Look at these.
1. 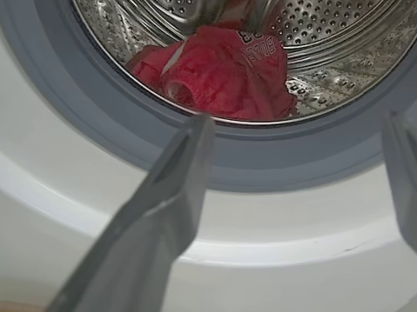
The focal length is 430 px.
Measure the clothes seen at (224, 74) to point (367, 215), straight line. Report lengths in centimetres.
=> Approximately 25.5 cm
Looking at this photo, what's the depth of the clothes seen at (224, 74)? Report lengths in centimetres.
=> Approximately 54.2 cm
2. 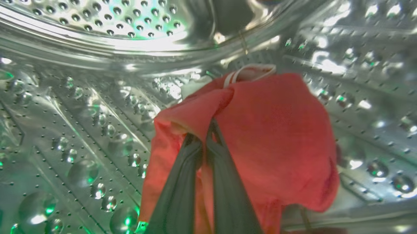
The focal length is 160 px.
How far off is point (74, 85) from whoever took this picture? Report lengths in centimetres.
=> Approximately 19.3 cm
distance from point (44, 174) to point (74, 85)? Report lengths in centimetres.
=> Approximately 10.5 cm
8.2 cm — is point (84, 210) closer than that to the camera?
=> No
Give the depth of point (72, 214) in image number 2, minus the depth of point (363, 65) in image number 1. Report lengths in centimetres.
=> -48.1 cm
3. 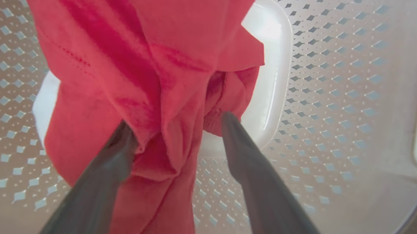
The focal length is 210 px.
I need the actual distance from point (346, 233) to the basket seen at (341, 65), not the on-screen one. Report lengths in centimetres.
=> Approximately 14.0 cm
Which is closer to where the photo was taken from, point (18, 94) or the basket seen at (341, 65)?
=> Point (18, 94)
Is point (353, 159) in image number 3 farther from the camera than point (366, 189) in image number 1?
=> No
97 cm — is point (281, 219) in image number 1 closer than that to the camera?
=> Yes
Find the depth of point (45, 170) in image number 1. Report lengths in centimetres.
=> Approximately 40.0 cm
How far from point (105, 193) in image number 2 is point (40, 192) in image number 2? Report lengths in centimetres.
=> Approximately 6.0 cm
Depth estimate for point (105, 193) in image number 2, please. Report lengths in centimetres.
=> Approximately 15.9 cm
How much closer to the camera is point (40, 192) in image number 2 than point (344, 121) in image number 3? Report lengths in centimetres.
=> 5.2 cm
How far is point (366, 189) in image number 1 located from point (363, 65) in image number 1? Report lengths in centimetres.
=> Approximately 31.8 cm
